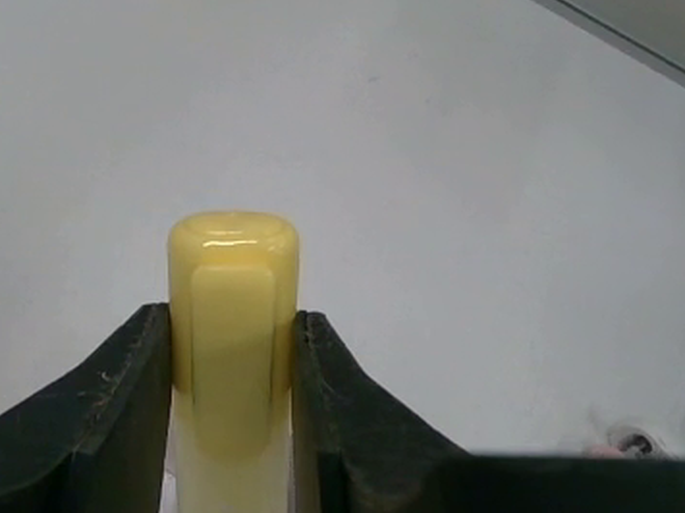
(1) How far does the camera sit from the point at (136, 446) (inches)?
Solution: 4.0 in
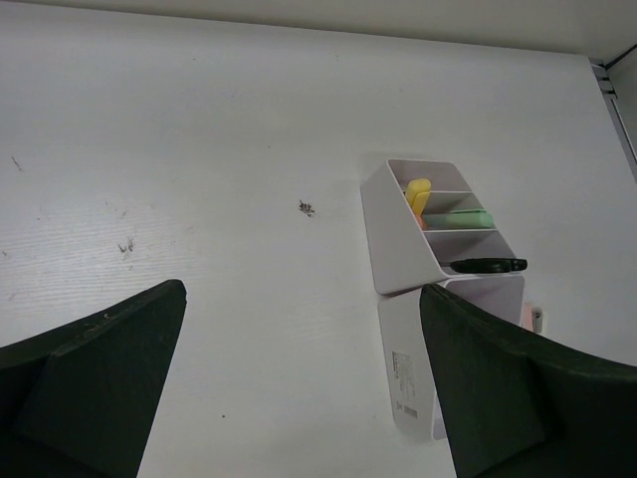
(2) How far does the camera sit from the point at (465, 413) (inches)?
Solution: 4.1 in
